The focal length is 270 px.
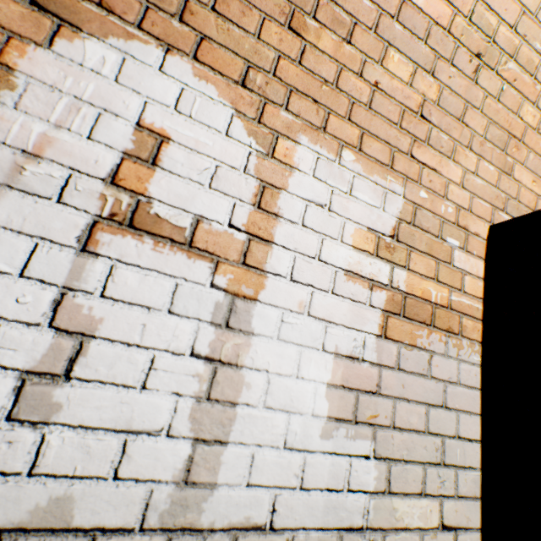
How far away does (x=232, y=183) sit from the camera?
32.2 inches

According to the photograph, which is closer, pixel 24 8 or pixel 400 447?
pixel 24 8

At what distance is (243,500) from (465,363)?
3.13 ft

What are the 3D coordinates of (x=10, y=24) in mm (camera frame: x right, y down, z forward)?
(-632, -599, 658)

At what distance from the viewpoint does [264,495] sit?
0.70 m

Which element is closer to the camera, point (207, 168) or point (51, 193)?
point (51, 193)

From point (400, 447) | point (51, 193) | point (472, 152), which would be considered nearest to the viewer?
point (51, 193)

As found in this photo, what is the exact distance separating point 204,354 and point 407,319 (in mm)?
740

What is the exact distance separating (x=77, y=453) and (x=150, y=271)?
0.42 meters

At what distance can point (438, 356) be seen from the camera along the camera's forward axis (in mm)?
1024

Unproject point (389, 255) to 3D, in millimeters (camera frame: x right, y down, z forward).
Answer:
(443, -55, 1010)

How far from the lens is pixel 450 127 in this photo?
119 cm

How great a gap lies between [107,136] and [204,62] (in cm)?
38

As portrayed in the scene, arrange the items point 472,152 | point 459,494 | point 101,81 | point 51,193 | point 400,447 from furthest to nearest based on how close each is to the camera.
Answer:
point 472,152
point 459,494
point 400,447
point 101,81
point 51,193

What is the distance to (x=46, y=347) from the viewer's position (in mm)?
585

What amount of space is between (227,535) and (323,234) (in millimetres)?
851

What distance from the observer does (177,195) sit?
75 cm

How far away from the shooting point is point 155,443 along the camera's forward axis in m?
0.63

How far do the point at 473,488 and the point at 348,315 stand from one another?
792 millimetres

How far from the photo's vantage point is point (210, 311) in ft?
2.40

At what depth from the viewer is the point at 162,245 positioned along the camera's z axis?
0.71 meters

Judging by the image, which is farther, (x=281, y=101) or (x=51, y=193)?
(x=281, y=101)

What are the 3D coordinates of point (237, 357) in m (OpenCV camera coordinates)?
(-0.09, 0.24, 0.74)
